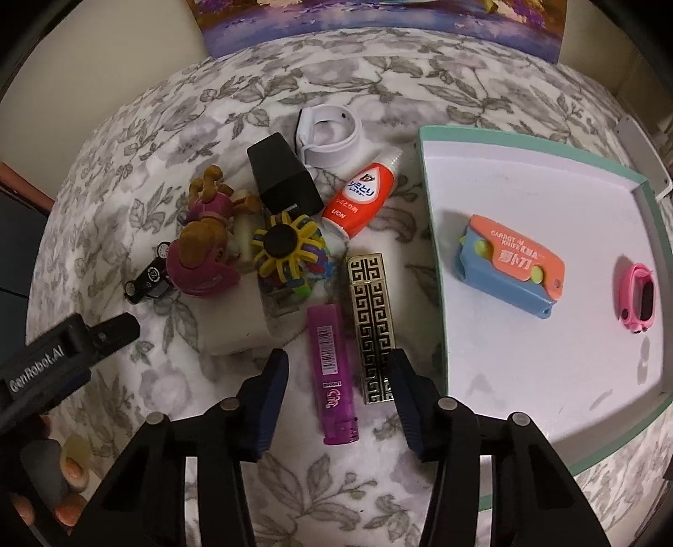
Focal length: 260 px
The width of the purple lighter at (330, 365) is 2.0 cm.
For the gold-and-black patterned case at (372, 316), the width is 1.9 cm.
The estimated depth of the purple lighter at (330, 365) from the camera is 13.5 cm.
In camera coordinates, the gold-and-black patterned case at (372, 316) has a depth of 13.2 cm.
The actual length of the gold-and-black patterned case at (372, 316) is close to 7.8 cm.
